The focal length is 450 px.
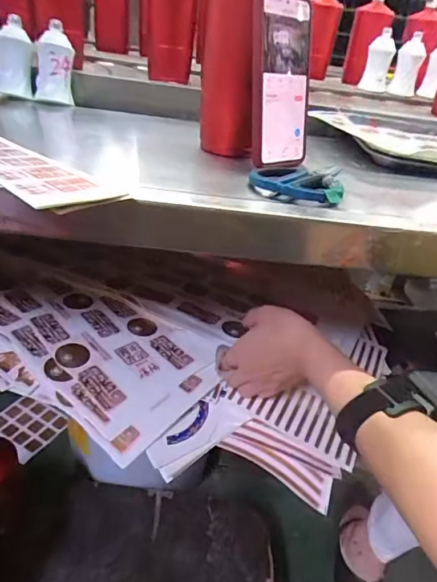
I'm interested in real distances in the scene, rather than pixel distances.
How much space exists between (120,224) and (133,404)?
0.728 feet

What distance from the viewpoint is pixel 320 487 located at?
48.0 cm

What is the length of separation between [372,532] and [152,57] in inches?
40.09

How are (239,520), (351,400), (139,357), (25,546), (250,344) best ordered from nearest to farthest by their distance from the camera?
(351,400), (250,344), (139,357), (25,546), (239,520)

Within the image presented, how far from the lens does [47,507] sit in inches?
28.21

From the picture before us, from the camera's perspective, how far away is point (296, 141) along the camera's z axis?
51.2 cm

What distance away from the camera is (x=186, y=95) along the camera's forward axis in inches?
29.64

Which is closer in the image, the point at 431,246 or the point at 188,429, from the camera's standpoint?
the point at 431,246

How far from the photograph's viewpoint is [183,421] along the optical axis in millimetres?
496

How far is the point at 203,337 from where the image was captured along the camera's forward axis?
58.2 cm

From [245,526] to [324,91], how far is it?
0.889 m

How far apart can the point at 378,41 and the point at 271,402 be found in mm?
876

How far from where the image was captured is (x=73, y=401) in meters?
0.481

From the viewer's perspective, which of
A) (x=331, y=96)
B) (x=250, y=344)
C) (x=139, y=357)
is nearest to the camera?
(x=250, y=344)

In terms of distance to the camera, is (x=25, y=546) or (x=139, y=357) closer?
(x=139, y=357)

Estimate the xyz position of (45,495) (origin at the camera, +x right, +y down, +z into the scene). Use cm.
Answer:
(-28.3, 33.6, 73.3)

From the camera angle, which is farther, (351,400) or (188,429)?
(188,429)

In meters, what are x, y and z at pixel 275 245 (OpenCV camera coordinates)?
(0.048, -0.039, 0.380)

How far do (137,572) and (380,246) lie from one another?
0.612 m

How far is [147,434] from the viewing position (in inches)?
18.65

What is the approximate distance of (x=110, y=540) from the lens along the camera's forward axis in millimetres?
706

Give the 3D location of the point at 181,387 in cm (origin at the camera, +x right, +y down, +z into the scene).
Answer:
(-4.4, 11.3, 52.1)

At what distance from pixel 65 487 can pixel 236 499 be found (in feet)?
0.983
